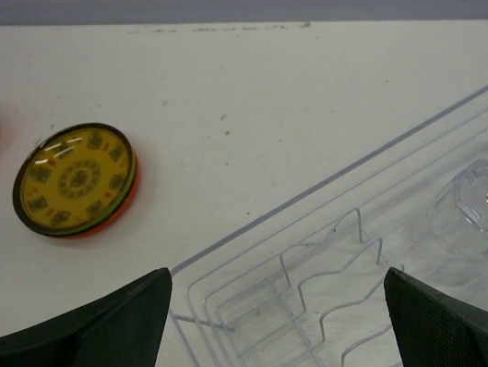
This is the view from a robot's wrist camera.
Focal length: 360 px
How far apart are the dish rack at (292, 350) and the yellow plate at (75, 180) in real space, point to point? Around 32.5 cm
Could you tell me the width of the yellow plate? Around 15.0 cm
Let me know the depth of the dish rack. Around 35.3 cm
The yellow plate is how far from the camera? Around 43.6 cm
